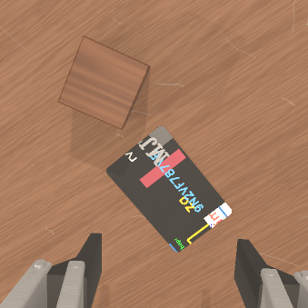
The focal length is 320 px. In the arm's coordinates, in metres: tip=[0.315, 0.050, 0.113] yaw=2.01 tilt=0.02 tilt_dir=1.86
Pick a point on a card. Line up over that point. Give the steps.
Card: at (168, 189)
Going straight down, the gripper lands at: (163, 203)
Offset right in the picture ≈ 0.004 m
Offset up in the picture ≈ 0.011 m
Picture right, in the arm's axes = (cos(yaw), sin(yaw)) = (cos(2.01), sin(2.01)) = (-0.425, 0.905)
Picture up, in the arm's axes = (-sin(yaw), cos(yaw)) = (-0.905, -0.425)
Move = offset right × picture right + offset up × picture up = 0.004 × (-0.425, 0.905) + 0.011 × (-0.905, -0.425) = (-0.012, -0.001) m
Goal = tip + move = (0.315, 0.050) + (-0.012, -0.001) = (0.303, 0.049) m
Length of the move = √((-0.012)² + (-0.001)²) = 0.012 m
Lined up before the move (within 0.02 m)? 0.012 < 0.02, so yes
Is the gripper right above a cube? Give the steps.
Cube: at (104, 83)
Going straight down, the gripper lands at: (163, 203)
Offset right in the picture ≈ -0.038 m
Offset up in the picture ≈ 0.088 m
Picture right, in the arm's axes = (cos(yaw), sin(yaw)) = (cos(2.01), sin(2.01)) = (-0.425, 0.905)
Picture up, in the arm's axes = (-sin(yaw), cos(yaw)) = (-0.905, -0.425)
Move = offset right × picture right + offset up × picture up = -0.038 × (-0.425, 0.905) + 0.088 × (-0.905, -0.425) = (-0.063, -0.072) m
Goal = tip + move = (0.315, 0.050) + (-0.063, -0.072) = (0.252, -0.022) m
Length of the move = √((-0.063)² + (-0.072)²) = 0.096 m
Lined up (within 0.02 m)? 0.096 ≥ 0.02, so no
